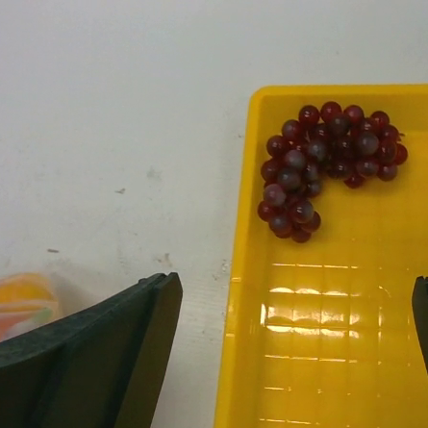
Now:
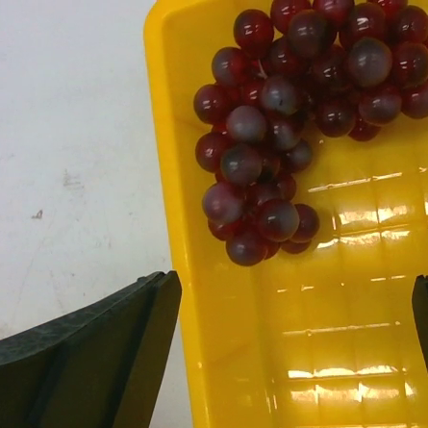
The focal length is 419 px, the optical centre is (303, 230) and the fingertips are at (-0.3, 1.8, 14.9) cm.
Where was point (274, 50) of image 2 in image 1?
[318, 127]
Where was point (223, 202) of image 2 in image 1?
[276, 193]
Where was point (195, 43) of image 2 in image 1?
[274, 114]
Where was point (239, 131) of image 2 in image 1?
[291, 161]
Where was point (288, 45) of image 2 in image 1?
[326, 126]
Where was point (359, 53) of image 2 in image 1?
[363, 137]
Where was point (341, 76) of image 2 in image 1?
[351, 148]
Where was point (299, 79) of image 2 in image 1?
[328, 144]
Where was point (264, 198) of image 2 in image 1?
[295, 200]
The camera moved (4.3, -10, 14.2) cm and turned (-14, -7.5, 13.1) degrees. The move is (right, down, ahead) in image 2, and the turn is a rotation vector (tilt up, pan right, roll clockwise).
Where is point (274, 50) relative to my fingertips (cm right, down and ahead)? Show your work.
In image 1: (318, 127)
Lens distortion: small
Corrected for the turn = (318, 127) rotated by (14, 7.5, -13.1) degrees = (338, 1)
Disparity in x = 338 - 274 = 64 px
Pixels from centre = 338 - 303 = 35 px
Depth = (focal length * move right - pixels from centre * move ahead) / disparity = (419 * 4.3 - 35 * 14.2) / 64 = (1801.7 - 497) / 64 = 1304.7 / 64 = 20.4 cm
Right of the camera = (x - centre x) * depth / focal length = (274 - 303) * 20.4 / 419 = -1.4 cm
Down from the camera = (y - centre y) * depth / focal length = (50 - 230) * 20.4 / 419 = -8.8 cm
From the fingertips = (right, down, depth) - fingertips = (-1.4, -8.8, 20.4) - (-0.3, 1.8, 14.9) = (-1.1, -10.6, 5.5) cm
If I closed now, would that point be between the fingertips? no
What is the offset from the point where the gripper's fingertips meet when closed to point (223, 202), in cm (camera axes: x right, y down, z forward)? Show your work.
In image 1: (276, 193)
Lens distortion: small
Corrected for the turn = (276, 193) rotated by (14, 7.5, -13.1) degrees = (311, 87)
Disparity in y = 87 - 202 = -115 px
Pixels from centre = 87 - 230 = -143 px
Depth = (focal length * move down - pixels from centre * move ahead) / disparity = (419 * (-10) - (-143) * 14.2) / (-115) = (-4190 - (-2030.6)) / (-115) = -2159.4 / (-115) = 18.8 cm
Right of the camera = (x - centre x) * depth / focal length = (223 - 303) * 18.8 / 419 = -3.6 cm
Down from the camera = (y - centre y) * depth / focal length = (202 - 230) * 18.8 / 419 = -1.3 cm
From the fingertips = (right, down, depth) - fingertips = (-3.6, -1.3, 18.8) - (-0.3, 1.8, 14.9) = (-3.3, -3.1, 3.9) cm
If I closed now, would that point be between the fingertips? no
